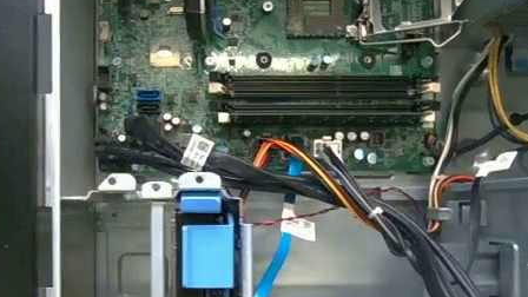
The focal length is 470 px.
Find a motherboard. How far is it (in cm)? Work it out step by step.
Pixel: (230, 12)
Endpoints: (97, 43), (433, 43)
Span in pixels = 433 - 97 = 336 px
Actual span ≈ 24.2 cm
Depth = focal length · actual span / span in pixels = 470 · 24.2 / 336 = 33.9 cm
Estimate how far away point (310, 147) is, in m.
0.323
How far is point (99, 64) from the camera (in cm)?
33.3
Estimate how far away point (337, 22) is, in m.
0.334
